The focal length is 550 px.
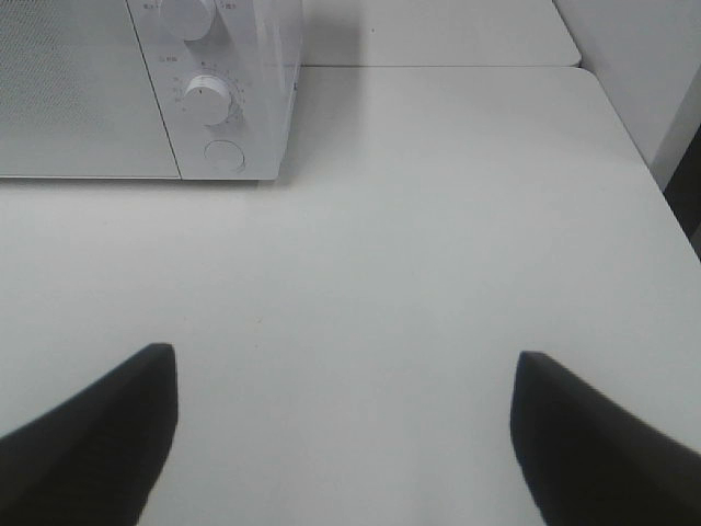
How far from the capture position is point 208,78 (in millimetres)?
439

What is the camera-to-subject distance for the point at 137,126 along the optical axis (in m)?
0.480

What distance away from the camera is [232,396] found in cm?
38.1

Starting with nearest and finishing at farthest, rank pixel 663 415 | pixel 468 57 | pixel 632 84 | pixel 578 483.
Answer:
pixel 578 483 < pixel 663 415 < pixel 632 84 < pixel 468 57

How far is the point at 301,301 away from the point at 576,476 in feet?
1.157

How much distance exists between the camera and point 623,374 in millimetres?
387

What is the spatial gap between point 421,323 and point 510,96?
1.111 ft

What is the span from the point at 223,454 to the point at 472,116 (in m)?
0.433

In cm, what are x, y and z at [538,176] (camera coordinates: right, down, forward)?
(18.2, -6.5, 53.5)

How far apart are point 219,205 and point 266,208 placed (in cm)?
4.5

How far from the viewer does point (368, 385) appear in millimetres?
384

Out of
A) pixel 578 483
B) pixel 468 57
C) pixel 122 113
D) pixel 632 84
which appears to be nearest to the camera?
pixel 578 483

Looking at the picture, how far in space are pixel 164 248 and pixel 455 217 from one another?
0.260 m

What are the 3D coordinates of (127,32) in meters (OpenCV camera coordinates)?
(-0.168, -0.158, 0.415)

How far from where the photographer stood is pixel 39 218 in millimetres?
508

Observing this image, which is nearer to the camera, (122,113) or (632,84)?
(122,113)

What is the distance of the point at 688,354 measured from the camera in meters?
0.397

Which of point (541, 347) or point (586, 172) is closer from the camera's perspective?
point (541, 347)

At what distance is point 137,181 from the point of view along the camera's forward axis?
1.778ft

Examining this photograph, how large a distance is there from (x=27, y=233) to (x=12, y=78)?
0.136m

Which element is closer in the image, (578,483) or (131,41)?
(578,483)

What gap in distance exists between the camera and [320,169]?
552 millimetres

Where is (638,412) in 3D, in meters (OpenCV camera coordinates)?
(0.190, 0.112, 0.367)
